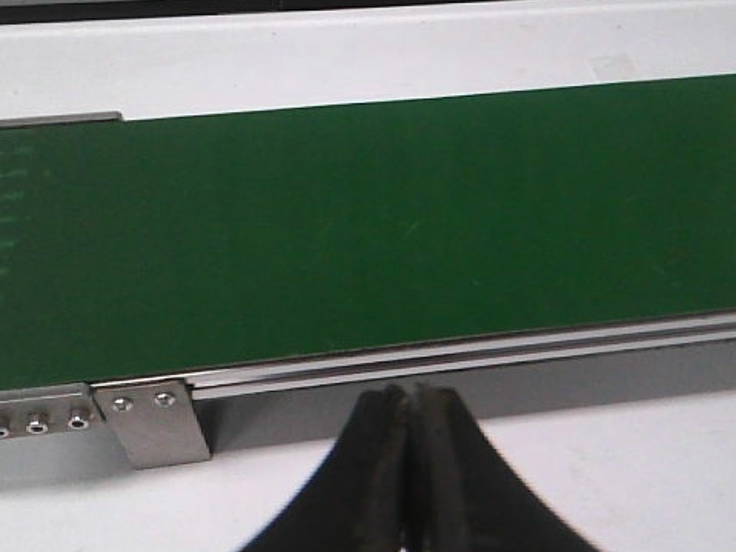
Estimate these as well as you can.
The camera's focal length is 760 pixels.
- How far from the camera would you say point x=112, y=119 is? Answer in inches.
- 15.3 in
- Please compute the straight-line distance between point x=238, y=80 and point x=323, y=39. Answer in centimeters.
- 7.4 cm
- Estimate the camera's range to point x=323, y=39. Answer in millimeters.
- 548 mm
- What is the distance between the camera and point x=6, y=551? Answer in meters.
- 0.329 m
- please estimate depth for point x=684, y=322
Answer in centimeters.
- 31.4 cm
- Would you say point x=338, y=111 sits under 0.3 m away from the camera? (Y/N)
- N
